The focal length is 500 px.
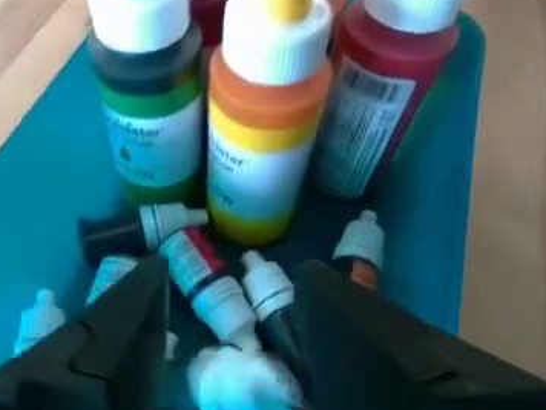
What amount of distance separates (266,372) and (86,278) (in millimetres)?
76

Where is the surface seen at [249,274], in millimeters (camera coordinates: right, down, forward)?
(-9, 23, 170)

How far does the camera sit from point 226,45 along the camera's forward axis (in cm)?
12.9

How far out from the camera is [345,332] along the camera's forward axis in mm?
84

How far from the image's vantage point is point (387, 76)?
15.6cm

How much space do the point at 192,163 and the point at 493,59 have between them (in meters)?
0.184

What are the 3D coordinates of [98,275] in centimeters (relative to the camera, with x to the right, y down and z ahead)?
(-6.0, 2.5, 16.5)

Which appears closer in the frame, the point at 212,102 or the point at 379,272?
the point at 212,102

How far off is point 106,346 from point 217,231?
13.0 centimetres

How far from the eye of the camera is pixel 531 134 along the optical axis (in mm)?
249

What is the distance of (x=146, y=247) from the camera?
17.4cm

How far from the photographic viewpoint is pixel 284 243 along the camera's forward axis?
0.198 metres

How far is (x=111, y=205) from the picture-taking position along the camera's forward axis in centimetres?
19.3

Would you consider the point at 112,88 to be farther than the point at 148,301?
Yes

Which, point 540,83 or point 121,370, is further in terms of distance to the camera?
point 540,83

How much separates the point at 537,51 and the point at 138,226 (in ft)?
0.768

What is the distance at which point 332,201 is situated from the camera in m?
0.211

